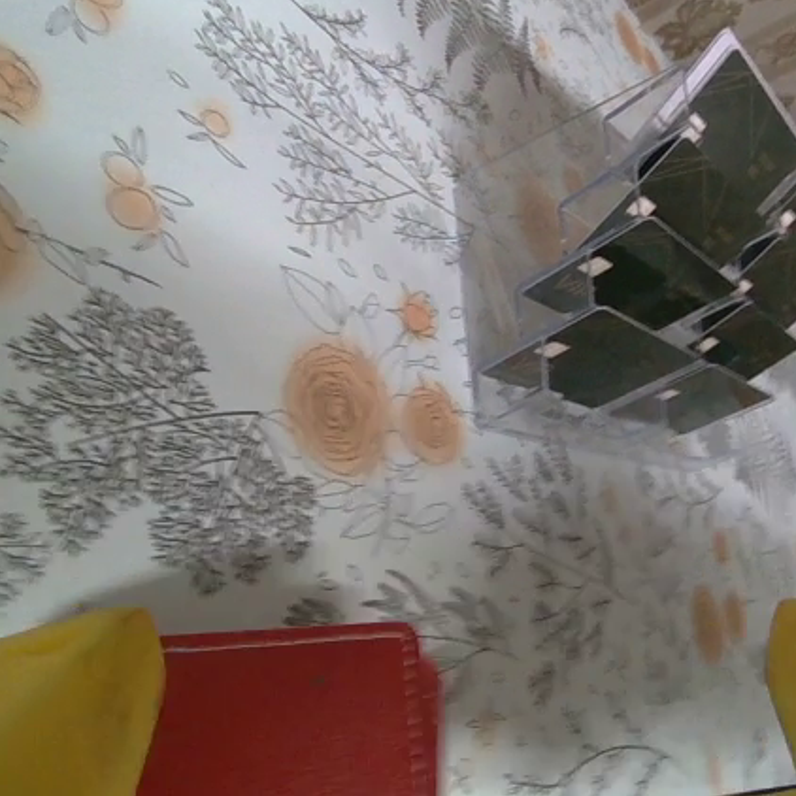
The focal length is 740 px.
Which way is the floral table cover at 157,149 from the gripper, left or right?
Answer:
left
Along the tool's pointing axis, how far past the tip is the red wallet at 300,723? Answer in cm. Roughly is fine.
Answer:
It's 3cm.
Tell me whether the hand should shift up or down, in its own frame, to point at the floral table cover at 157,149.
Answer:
Go up.
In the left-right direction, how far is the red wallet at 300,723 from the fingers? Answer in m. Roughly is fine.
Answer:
0.03m to the left, approximately.
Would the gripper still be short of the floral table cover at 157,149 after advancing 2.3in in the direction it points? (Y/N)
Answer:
Y
